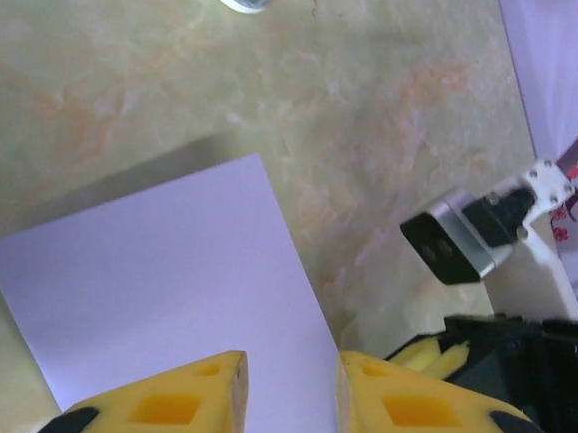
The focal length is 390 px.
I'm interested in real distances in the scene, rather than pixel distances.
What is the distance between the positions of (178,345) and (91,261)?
0.04 metres

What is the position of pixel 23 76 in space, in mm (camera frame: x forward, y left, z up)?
(128, 87, 46)

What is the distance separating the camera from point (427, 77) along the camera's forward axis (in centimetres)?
32.5

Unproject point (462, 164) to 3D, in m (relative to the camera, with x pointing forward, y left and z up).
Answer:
(0.349, -0.154, 0.046)

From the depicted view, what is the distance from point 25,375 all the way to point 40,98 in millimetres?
89

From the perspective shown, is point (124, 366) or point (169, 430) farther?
point (124, 366)

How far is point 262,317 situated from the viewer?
0.506 ft

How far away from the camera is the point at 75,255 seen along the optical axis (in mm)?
130

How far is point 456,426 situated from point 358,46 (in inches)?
9.84

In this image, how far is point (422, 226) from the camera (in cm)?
18.7

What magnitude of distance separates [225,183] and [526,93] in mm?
530

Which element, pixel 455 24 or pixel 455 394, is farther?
pixel 455 24

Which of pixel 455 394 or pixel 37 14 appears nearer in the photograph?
pixel 455 394

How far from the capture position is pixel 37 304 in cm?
12.2

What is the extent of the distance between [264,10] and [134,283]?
15.4cm

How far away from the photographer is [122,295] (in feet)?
0.45

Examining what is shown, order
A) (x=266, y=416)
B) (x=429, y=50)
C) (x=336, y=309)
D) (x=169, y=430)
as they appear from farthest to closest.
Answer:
(x=429, y=50) → (x=336, y=309) → (x=266, y=416) → (x=169, y=430)

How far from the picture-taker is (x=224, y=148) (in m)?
0.18

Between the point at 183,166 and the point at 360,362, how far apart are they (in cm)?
11.3

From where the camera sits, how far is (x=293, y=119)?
0.691ft

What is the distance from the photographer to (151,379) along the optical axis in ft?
0.24

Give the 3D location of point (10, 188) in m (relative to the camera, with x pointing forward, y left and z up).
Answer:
(0.121, 0.087, 0.009)

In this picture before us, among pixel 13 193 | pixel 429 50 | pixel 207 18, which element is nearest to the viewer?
pixel 13 193
